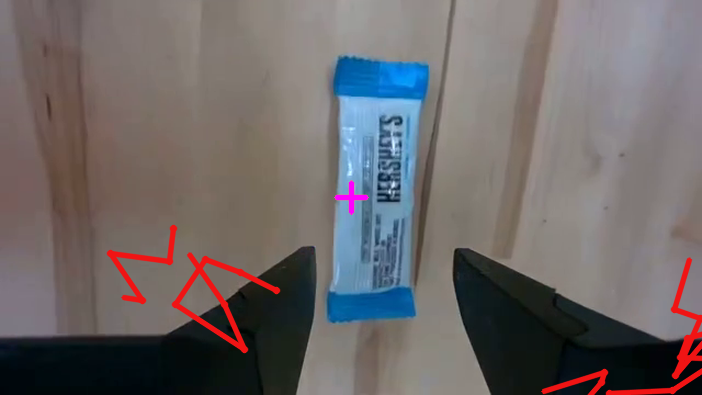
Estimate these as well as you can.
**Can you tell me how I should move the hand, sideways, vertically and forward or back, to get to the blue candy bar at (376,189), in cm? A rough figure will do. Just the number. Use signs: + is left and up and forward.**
[+0, +2, +3]

